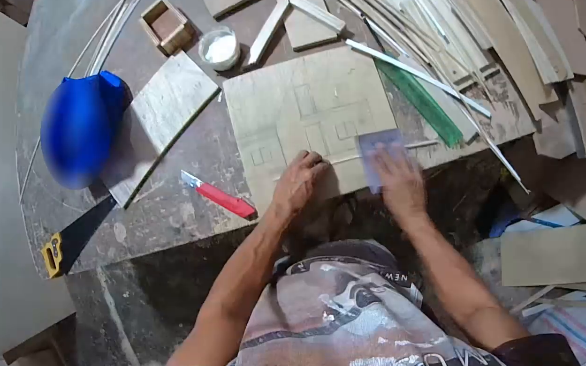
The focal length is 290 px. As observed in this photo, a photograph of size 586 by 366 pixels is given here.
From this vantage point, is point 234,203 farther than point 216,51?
No

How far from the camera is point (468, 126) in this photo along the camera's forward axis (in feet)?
1.848

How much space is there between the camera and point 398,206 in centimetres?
51.5

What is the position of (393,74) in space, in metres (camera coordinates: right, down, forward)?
(0.217, -0.242, 0.580)

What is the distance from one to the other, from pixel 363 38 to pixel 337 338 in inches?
23.50

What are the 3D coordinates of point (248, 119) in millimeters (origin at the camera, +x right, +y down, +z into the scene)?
(-94, -131, 590)

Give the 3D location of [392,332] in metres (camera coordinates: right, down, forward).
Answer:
(0.087, 0.141, 0.231)

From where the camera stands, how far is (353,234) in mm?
1252

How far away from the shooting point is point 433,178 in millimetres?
1366

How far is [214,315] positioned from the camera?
320mm

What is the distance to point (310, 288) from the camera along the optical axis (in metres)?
0.368

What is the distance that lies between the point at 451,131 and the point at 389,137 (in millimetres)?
153

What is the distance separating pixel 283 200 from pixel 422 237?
0.257m

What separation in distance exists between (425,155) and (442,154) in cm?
4.1

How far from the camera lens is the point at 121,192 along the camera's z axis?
609mm

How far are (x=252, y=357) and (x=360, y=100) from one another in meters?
0.522

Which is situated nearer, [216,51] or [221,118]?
[221,118]

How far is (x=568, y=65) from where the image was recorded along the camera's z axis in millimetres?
480

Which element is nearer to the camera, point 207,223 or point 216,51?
point 207,223

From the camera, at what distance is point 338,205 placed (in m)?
1.388

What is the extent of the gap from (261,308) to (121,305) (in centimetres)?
177.5
